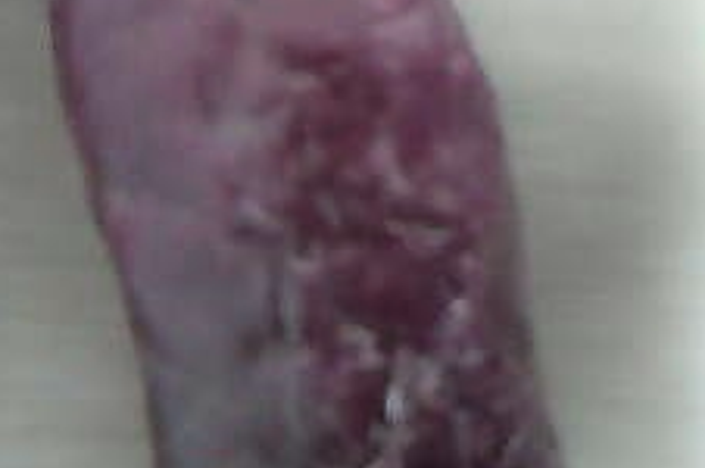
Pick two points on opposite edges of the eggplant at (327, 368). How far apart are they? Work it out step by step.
Physical size ≈ 3.0 cm
Opposite edges: (146, 397), (528, 336)
Size in the image = sqrt((528 - 146)^2 + (397 - 336)^2) = 387 px
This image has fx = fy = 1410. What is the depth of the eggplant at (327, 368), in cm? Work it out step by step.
Distance = focal length * physical size / size in the image = 1410 * 3.0 / 387 = 10.9 cm
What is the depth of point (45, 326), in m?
0.146
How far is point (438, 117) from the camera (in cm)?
10.7
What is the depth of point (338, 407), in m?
0.102
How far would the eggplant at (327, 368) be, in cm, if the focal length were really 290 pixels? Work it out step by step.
Distance = focal length * physical size / size in the image = 290 * 3.0 / 387 = 2.2 cm
